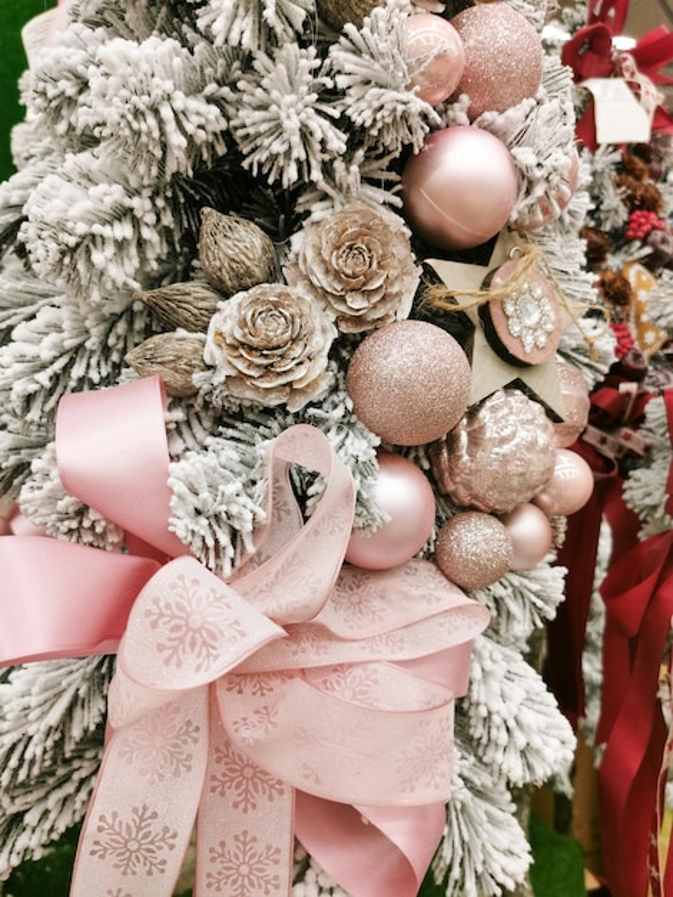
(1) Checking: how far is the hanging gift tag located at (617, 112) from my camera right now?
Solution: 78.1 centimetres
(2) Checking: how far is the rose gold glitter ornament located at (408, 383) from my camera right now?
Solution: 53.9 centimetres
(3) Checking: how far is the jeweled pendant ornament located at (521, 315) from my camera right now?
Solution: 59.4 centimetres
